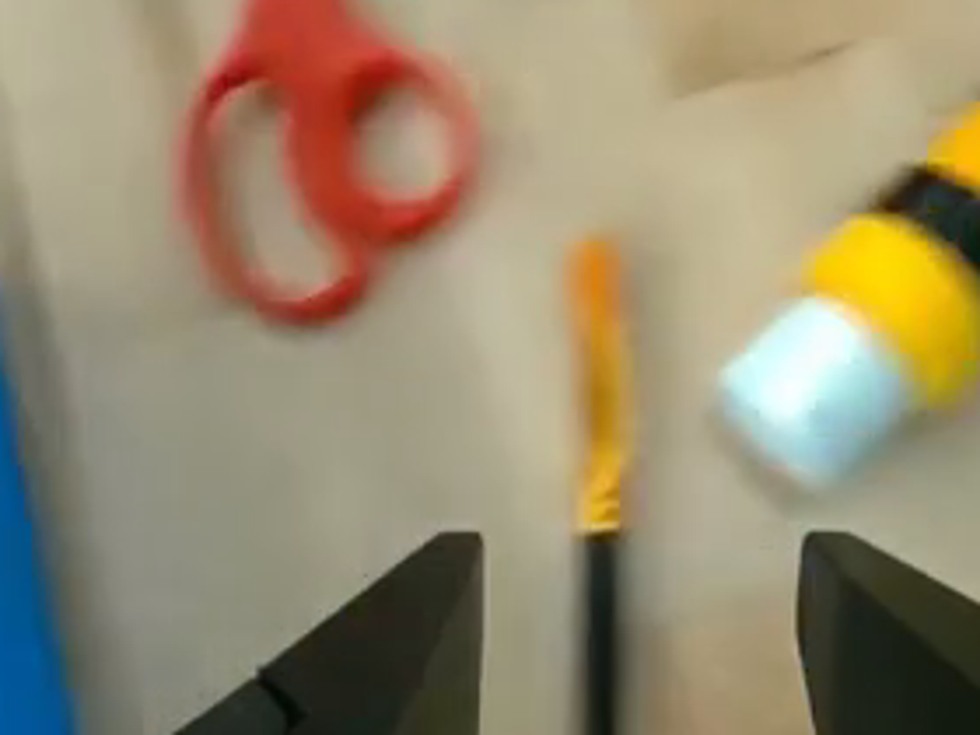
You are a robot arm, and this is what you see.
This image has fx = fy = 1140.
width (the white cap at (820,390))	2.6 cm
